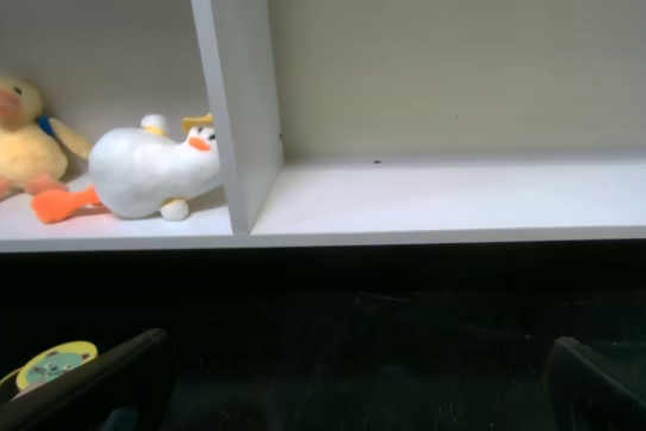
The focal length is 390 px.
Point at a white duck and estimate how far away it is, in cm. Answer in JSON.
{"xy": [151, 172], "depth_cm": 31.9}
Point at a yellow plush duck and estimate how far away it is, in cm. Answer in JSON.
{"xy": [23, 156], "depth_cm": 38.0}
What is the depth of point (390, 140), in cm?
47.6
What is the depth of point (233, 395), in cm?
28.2
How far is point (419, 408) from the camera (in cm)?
26.9
